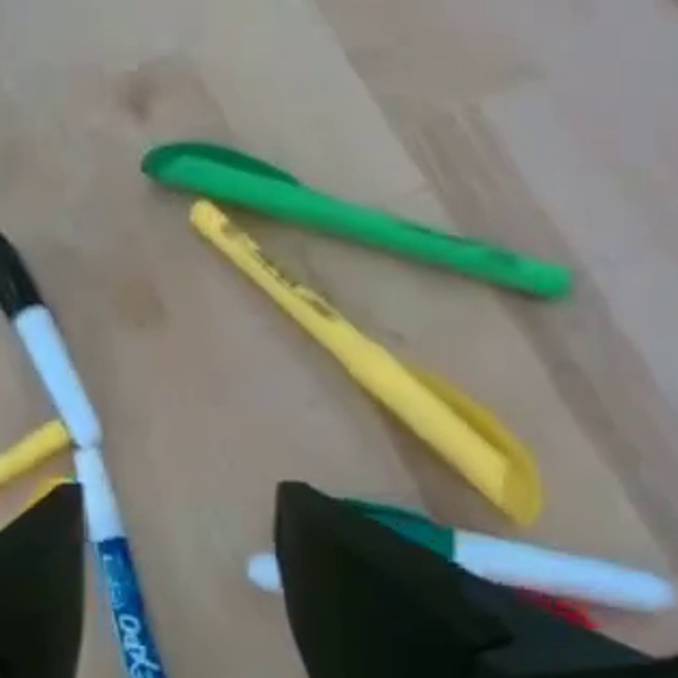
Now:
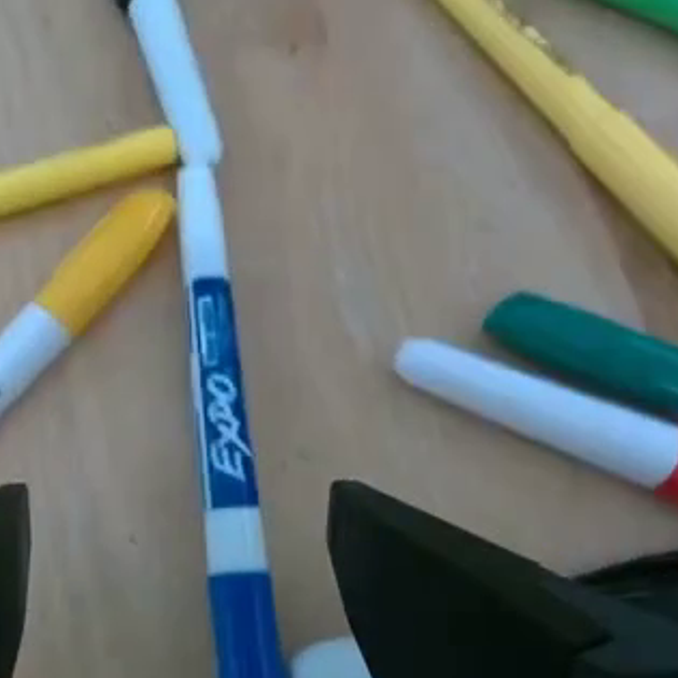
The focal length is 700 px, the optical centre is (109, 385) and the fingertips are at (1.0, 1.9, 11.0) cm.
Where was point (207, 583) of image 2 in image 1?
out of view
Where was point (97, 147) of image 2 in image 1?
[15, 446]
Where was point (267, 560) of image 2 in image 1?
out of view
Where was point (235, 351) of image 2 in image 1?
[136, 592]
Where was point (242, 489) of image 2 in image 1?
out of view
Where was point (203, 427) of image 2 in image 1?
[122, 656]
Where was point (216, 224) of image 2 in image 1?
[108, 494]
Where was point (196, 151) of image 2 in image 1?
[83, 436]
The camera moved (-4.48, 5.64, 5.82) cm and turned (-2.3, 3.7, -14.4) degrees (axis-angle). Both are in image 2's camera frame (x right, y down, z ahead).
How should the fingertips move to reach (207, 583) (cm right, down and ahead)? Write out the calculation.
In image 1: out of view, so can't triangulate
Estimated depth ≈ 12.7 cm
Right of the camera = (x - centre x) · depth / focal length = (207 - 109) · 12.7 / 700 = 1.8 cm
Down from the camera = (y - centre y) · depth / focal length = (583 - 385) · 12.7 / 700 = 3.6 cm
From the fingertips = (right, down, depth) - fingertips = (1.8, 3.6, 12.7) - (1.0, 1.9, 11.0) = (0.8, 1.7, 1.7) cm
Between the fingers? no
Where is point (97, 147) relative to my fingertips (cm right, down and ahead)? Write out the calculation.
In image 1: (15, 446)
Lens distortion: small
With the camera's turn undone = (15, 446) rotated by (2.3, -3.7, 14.4) degrees = (-40, 387)
Disparity in y = 387 - 147 = 240 px
Pixels from centre = 387 - 385 = 2 px
Depth = (focal length · move down - pixels from centre · move ahead) / disparity = (700 · 5.64 - 2 · 5.82) / 240 = (3948 - 11.64) / 240 = 3936.36 / 240 = 16.4 cm
Right of the camera = (x - centre x) · depth / focal length = (97 - 109) · 16.4 / 700 = -0.3 cm
Down from the camera = (y - centre y) · depth / focal length = (147 - 385) · 16.4 / 700 = -5.6 cm
From the fingertips = (right, down, depth) - fingertips = (-0.3, -5.6, 16.4) - (1.0, 1.9, 11.0) = (-1.3, -7.5, 5.4) cm
Between the fingers? no
